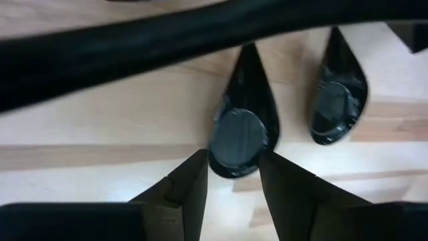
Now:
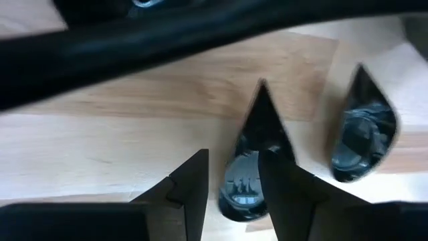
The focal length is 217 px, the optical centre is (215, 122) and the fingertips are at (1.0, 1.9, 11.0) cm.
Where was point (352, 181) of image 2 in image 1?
[329, 144]
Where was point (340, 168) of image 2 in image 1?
[318, 132]
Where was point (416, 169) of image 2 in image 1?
[385, 139]
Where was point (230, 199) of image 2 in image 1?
[218, 157]
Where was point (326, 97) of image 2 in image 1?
[306, 62]
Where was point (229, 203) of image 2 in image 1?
[217, 160]
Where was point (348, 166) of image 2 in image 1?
[325, 130]
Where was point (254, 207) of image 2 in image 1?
[241, 162]
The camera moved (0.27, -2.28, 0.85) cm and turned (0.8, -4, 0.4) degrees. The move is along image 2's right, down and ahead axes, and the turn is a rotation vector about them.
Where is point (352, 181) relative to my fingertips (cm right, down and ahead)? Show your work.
Same point in image 1: (329, 144)
Lens distortion: small
Corrected for the turn = (329, 144) rotated by (-0.8, 4, -0.4) degrees = (349, 147)
Disparity in y = 147 - 181 = -34 px
Pixels from centre = 147 - 122 = 25 px
Depth = (focal length * move down - pixels from centre * move ahead) / disparity = (217 * (-2.28) - 25 * 0.85) / (-34) = (-494.76 - 21.25) / (-34) = -516.01 / (-34) = 15.2 cm
Right of the camera = (x - centre x) * depth / focal length = (352 - 215) * 15.2 / 217 = 9.6 cm
Down from the camera = (y - centre y) * depth / focal length = (181 - 122) * 15.2 / 217 = 4.1 cm
Offset = (right, down, depth) - fingertips = (9.6, 4.1, 15.2) - (1.0, 1.9, 11.0) = (8.6, 2.2, 4.2) cm
Between the fingers? no
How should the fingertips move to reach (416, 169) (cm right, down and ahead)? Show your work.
Same point in image 1: (385, 139)
Lens distortion: small
Corrected for the turn = (385, 139) rotated by (-0.8, 4, -0.4) degrees = (411, 142)
Disparity in y = 142 - 169 = -27 px
Pixels from centre = 142 - 122 = 20 px
Depth = (focal length * move down - pixels from centre * move ahead) / disparity = (217 * (-2.28) - 20 * 0.85) / (-27) = (-494.76 - 17) / (-27) = -511.76 / (-27) = 19.0 cm
Right of the camera ~ 17.9 cm
Down from the camera ~ 4.2 cm
Offset = (right, down, depth) - fingertips = (17.9, 4.2, 19.0) - (1.0, 1.9, 11.0) = (16.9, 2.3, 8.0) cm
Between the fingers? no
